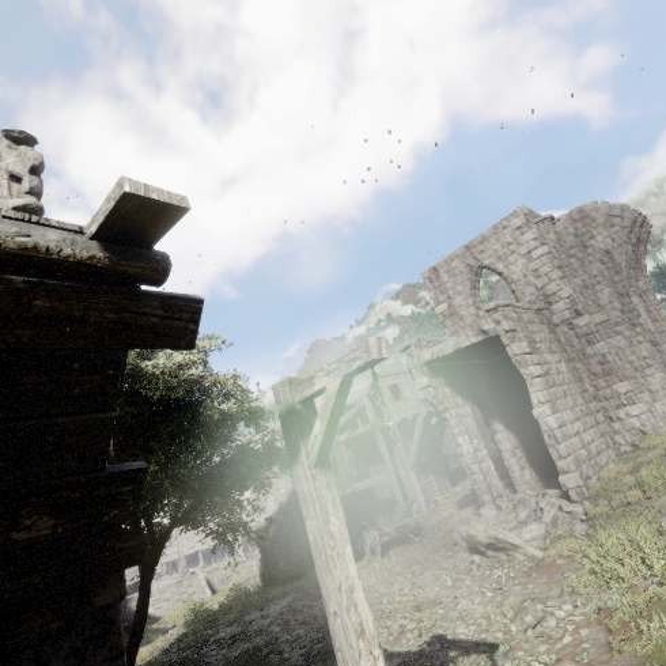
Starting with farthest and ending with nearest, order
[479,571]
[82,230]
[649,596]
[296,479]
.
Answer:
[479,571]
[649,596]
[296,479]
[82,230]

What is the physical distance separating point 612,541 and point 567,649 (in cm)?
280

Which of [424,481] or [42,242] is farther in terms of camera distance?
[424,481]

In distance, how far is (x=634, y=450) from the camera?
53.9 feet

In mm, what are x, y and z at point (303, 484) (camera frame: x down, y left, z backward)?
(1455, 283, -4306)

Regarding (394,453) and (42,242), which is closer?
(42,242)

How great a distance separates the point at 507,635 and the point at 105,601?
24.0 feet

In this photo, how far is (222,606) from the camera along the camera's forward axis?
72.4 feet

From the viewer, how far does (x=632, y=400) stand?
16551 mm

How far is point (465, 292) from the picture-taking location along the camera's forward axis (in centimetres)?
2133

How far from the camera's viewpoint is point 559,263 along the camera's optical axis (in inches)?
725

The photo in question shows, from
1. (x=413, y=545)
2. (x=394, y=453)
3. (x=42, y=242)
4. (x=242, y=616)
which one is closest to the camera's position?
(x=42, y=242)

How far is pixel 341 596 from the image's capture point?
393 cm

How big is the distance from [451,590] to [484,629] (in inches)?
100

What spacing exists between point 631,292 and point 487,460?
8.46 meters

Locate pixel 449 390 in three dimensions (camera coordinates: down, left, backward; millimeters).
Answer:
(2176, -4443, -16896)

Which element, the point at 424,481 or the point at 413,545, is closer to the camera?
the point at 413,545

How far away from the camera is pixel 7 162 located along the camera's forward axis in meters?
6.71

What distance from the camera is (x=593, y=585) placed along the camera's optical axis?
852 cm

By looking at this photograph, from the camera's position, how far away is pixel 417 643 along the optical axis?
30.2 ft

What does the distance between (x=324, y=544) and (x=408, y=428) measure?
25.2m

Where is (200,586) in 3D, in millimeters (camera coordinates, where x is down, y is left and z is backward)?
(17647, 9280, -31535)

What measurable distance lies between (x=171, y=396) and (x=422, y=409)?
58.8ft
